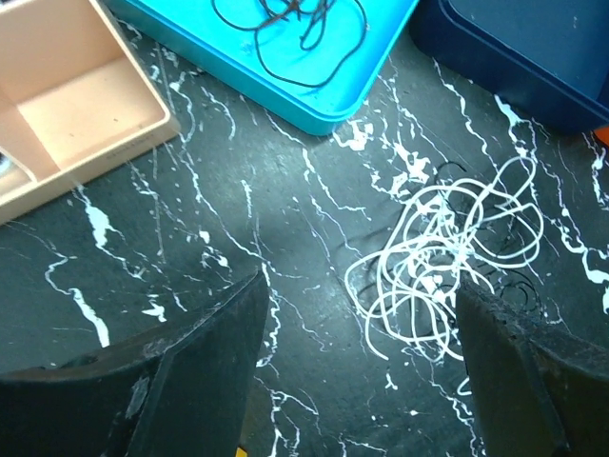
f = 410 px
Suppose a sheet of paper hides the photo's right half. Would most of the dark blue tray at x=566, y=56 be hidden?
yes
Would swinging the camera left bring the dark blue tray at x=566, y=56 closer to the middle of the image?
no
